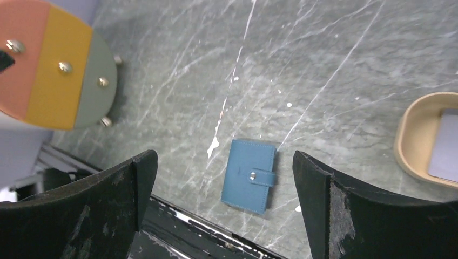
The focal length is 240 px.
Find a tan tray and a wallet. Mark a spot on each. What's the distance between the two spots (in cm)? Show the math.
Tan tray: pixel (420, 120), depth: about 29.1 cm
Wallet: pixel (250, 175), depth: about 36.1 cm
Difference across the image: about 22.5 cm
Depth difference = 36.1 - 29.1 = 7.0 cm
Distance = sqrt(difference across the image^2 + depth difference^2) = sqrt(22.5^2 + 7.0^2) = 23.6 cm
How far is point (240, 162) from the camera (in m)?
0.376
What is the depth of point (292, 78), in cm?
38.5
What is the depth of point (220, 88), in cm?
44.0
